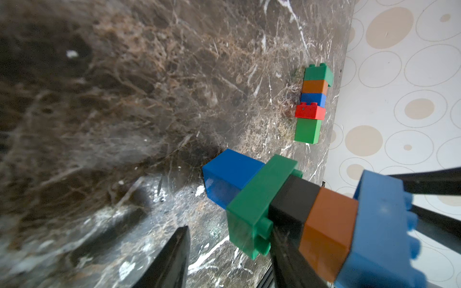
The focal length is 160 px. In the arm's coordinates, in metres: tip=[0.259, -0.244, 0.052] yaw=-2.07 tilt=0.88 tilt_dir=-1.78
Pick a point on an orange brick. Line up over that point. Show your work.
Orange brick: at (330, 222)
Spot straight below the gripper: (226, 233)
Offset right in the picture: about 0.026 m
Offset up in the picture: about 0.017 m
Picture right, in the arm's axes = (cos(yaw), sin(yaw)) = (cos(-2.07), sin(-2.07)) = (-0.479, -0.878)
Picture up, in the arm's axes = (-sin(yaw), cos(yaw)) = (0.878, -0.479)
Move = offset right * picture right + offset up * picture up = 0.026 * (-0.479, -0.878) + 0.017 * (0.878, -0.479) = (0.002, -0.031) m
Target = tip + move = (0.259, -0.244) + (0.002, -0.031) = (0.261, -0.275) m
Length of the move = sqrt(0.002^2 + (-0.031)^2) = 0.031 m
Lined up to begin with (within 0.02 m)? 0.031 >= 0.02, so no
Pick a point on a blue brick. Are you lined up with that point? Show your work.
Blue brick: at (229, 171)
Spot straight below the gripper: (226, 233)
Offset right in the picture: about 0.024 m
Offset up in the picture: about 0.025 m
Picture right, in the arm's axes = (cos(yaw), sin(yaw)) = (cos(-2.07), sin(-2.07)) = (-0.479, -0.878)
Picture up, in the arm's axes = (-sin(yaw), cos(yaw)) = (0.878, -0.479)
Move = offset right * picture right + offset up * picture up = 0.024 * (-0.479, -0.878) + 0.025 * (0.878, -0.479) = (0.010, -0.033) m
Target = tip + move = (0.259, -0.244) + (0.010, -0.033) = (0.269, -0.277) m
Length of the move = sqrt(0.010^2 + (-0.033)^2) = 0.034 m
Lined up (within 0.02 m)? 0.034 >= 0.02, so no
